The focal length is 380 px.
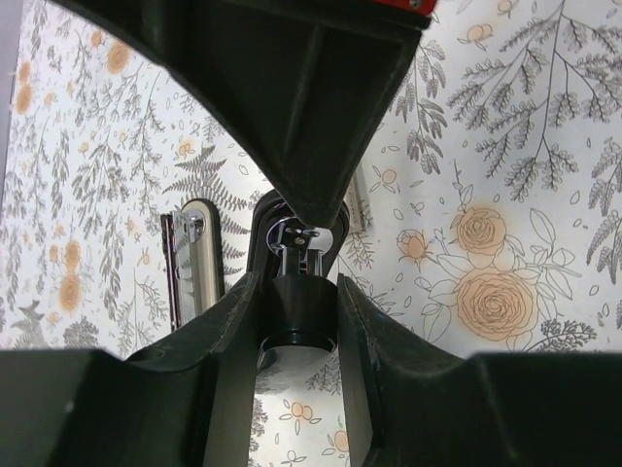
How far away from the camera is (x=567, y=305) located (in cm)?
19.3

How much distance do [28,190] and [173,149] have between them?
262 mm

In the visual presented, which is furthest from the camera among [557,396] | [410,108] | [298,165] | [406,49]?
[410,108]

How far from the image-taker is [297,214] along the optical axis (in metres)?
0.141

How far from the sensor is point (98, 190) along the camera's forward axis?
402mm

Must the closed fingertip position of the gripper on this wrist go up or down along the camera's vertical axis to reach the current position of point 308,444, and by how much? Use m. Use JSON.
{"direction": "down", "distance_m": 0.121}

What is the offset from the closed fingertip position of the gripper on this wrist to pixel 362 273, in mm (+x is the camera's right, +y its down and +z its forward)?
(40, 6, 99)

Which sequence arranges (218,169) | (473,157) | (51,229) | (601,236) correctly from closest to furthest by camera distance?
(601,236) → (473,157) → (218,169) → (51,229)

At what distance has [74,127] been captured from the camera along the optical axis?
17.27 inches

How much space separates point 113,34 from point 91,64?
1.390 ft

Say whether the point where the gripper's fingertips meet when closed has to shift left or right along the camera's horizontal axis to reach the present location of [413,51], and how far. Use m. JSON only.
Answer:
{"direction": "right", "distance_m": 0.027}

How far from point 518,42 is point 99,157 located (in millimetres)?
393

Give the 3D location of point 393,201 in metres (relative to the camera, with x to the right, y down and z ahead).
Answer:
(0.057, -0.022, 0.243)

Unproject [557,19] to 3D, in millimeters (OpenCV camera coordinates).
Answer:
(140, -120, 208)

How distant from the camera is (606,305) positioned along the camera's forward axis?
0.185 meters

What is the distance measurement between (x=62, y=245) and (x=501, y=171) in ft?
1.444

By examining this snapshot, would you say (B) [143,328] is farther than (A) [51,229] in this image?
No

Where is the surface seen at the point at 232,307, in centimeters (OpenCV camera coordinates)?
(-2.0, 2.0, 10.7)

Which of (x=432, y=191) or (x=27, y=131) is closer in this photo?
(x=432, y=191)

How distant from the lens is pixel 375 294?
0.243 meters

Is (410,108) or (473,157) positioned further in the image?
(410,108)

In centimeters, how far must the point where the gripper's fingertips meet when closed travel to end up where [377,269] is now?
10.6

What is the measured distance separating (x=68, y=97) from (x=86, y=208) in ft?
0.491

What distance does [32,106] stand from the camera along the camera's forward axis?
49.4cm

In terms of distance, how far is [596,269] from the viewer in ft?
0.618

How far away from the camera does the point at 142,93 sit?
38.1cm

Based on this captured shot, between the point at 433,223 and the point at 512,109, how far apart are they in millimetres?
77
